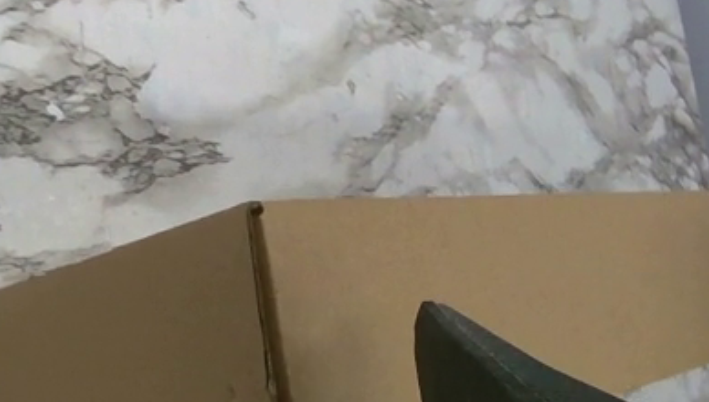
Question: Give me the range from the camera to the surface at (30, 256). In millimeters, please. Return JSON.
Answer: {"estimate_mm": 306}

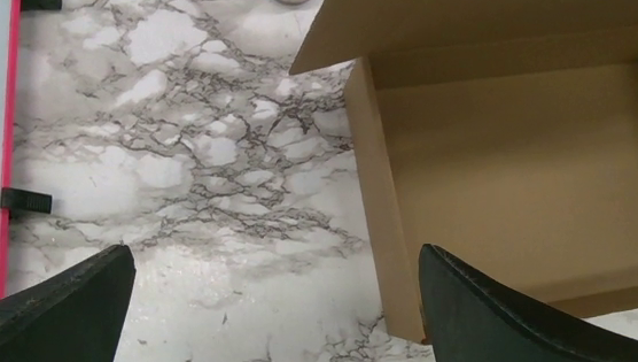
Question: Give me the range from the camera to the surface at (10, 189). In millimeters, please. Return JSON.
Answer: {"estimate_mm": 296}

